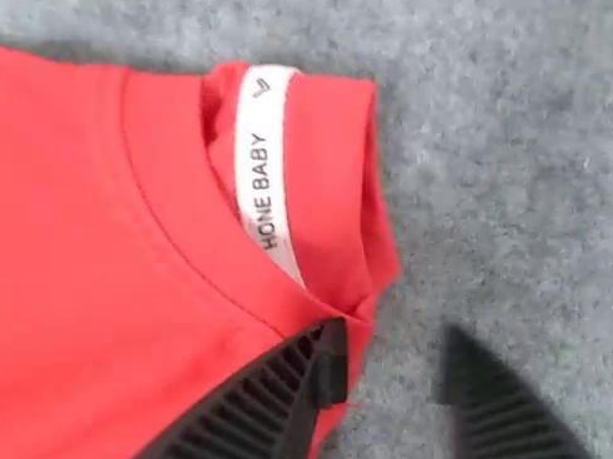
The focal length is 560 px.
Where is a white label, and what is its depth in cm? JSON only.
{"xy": [265, 86], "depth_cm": 13.5}
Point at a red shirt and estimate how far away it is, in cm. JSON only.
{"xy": [126, 292], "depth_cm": 13.0}
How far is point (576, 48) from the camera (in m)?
0.169
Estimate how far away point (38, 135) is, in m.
0.126
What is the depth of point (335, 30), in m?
0.153
